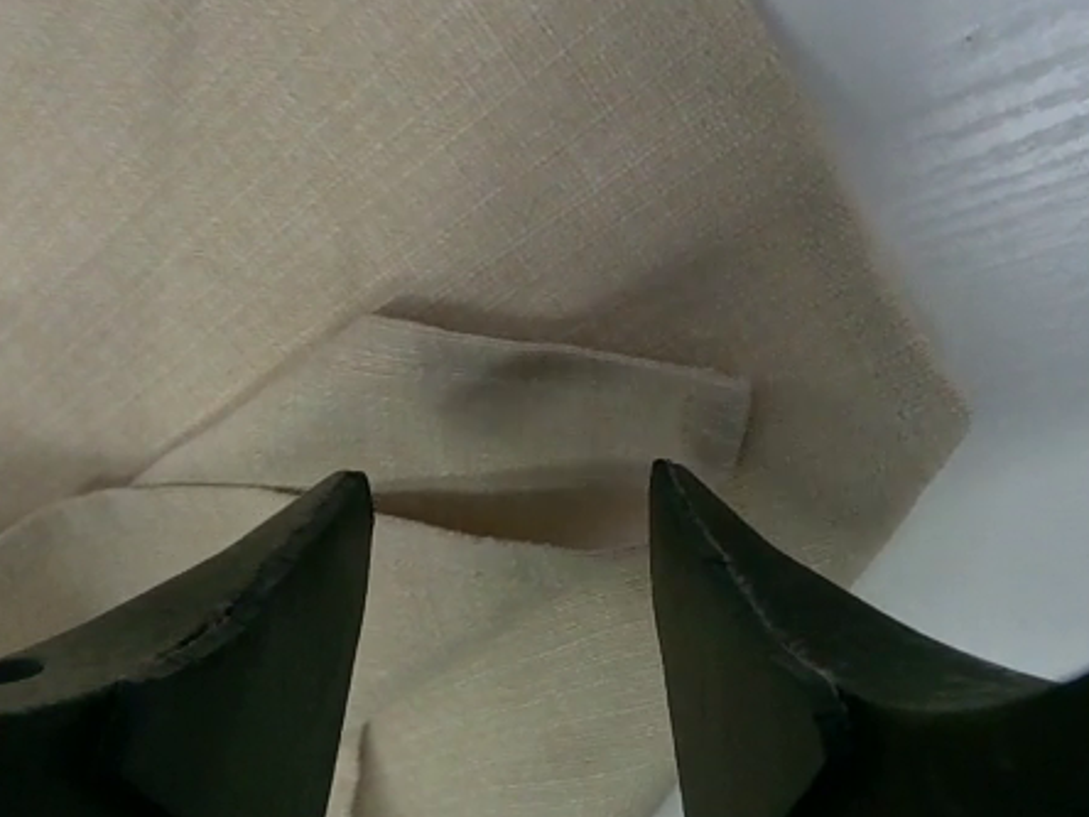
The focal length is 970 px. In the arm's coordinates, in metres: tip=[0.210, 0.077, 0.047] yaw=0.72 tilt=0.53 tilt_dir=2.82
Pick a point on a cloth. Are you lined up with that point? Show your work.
Cloth: at (163, 77)
Where the gripper would land: (554, 414)
Error right in the image ~ -0.067 m
Error up in the image ~ 0.057 m
Image right, in the arm's axes = (cos(yaw), sin(yaw)) = (cos(0.72), sin(0.72)) = (0.752, 0.659)
Image up, in the arm's axes = (-sin(yaw), cos(yaw)) = (-0.659, 0.752)
Move = error right * image right + error up * image up = -0.067 * (0.752, 0.659) + 0.057 * (-0.659, 0.752) = (-0.088, -0.001) m
New position = tip + move = (0.210, 0.077) + (-0.088, -0.001) = (0.122, 0.076) m
Length of the move = sqrt((-0.088)**2 + (-0.001)**2) = 0.088 m
Lined up (within 0.02 m)? 0.088 >= 0.02, so no
